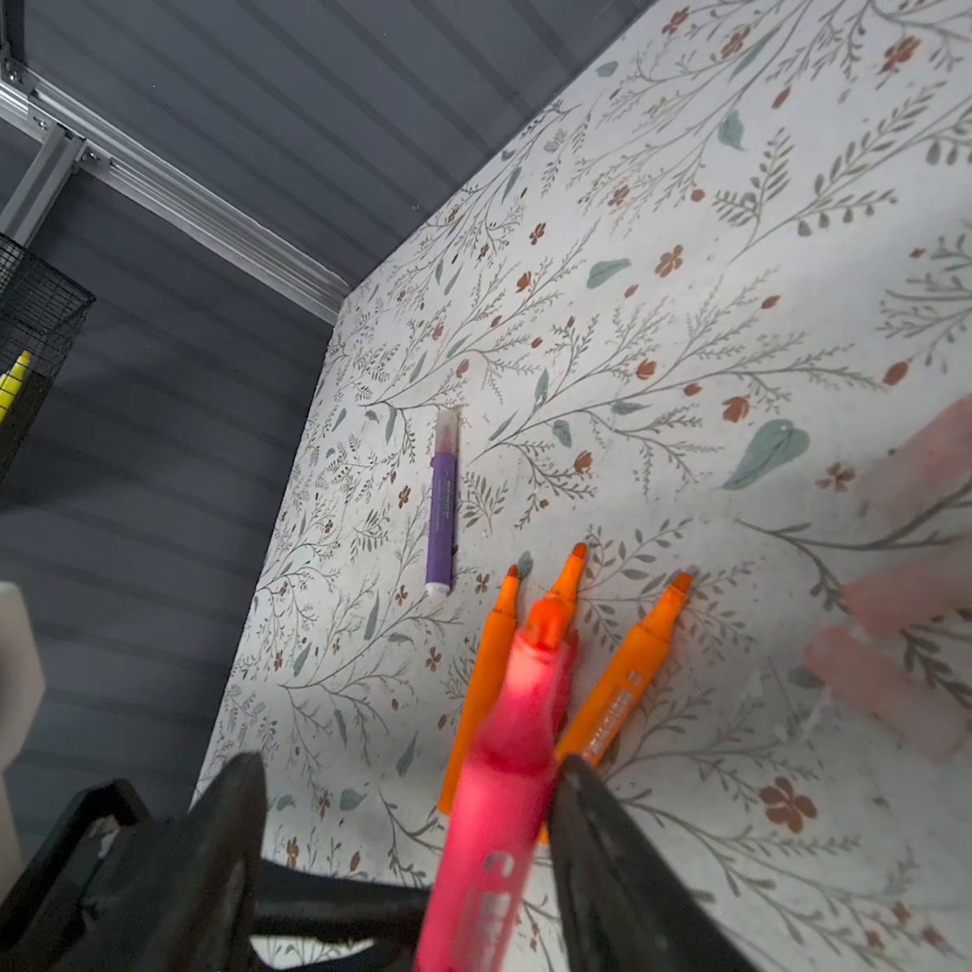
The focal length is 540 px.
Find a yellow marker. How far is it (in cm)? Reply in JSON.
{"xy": [11, 379], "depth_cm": 45.4}
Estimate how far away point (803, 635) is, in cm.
18.0
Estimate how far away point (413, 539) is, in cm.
40.3
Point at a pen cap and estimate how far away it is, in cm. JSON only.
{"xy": [444, 413], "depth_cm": 40.9}
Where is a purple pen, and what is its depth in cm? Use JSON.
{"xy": [444, 480], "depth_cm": 37.5}
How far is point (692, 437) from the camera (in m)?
0.242
